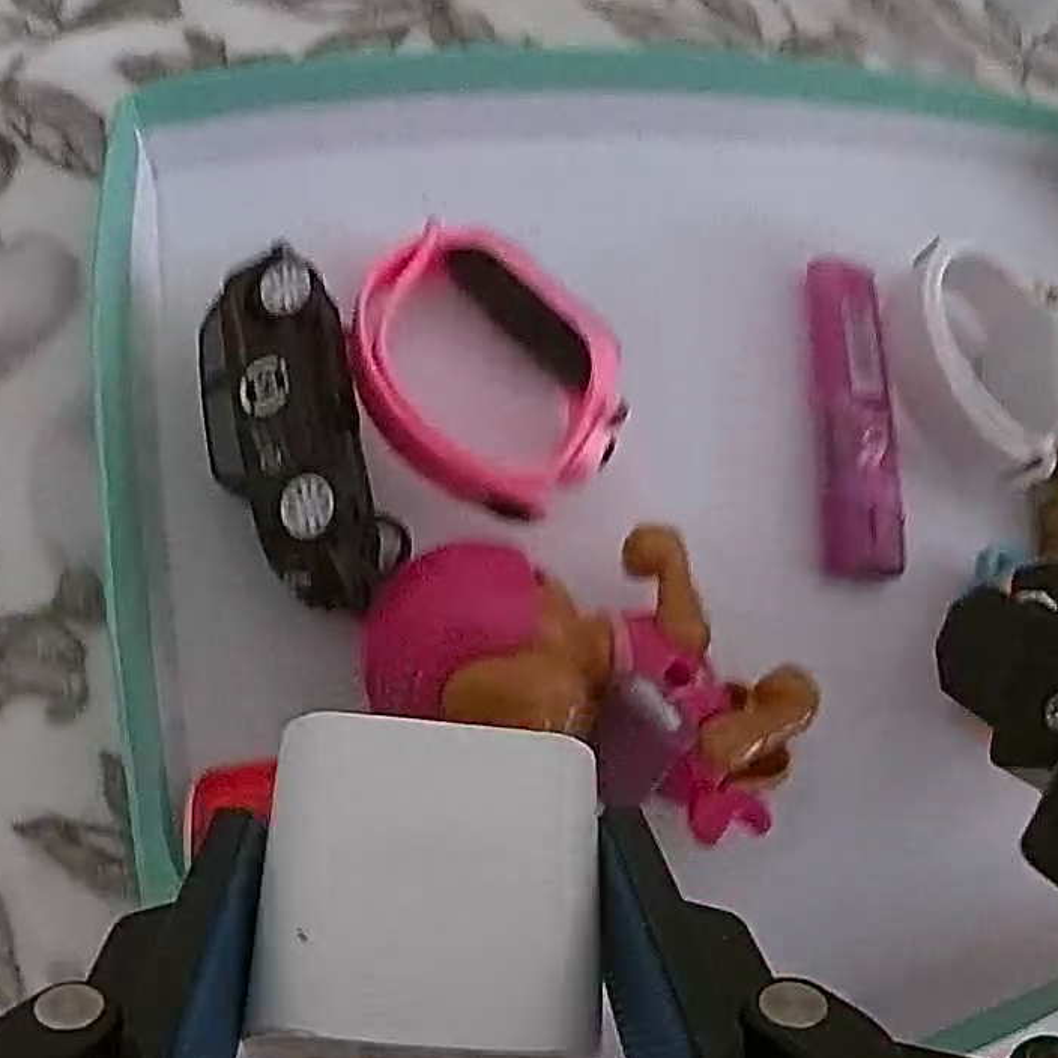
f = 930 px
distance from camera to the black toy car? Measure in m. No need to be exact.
0.16 m.
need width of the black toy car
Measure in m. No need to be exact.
0.03 m.
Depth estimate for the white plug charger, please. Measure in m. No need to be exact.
0.10 m.
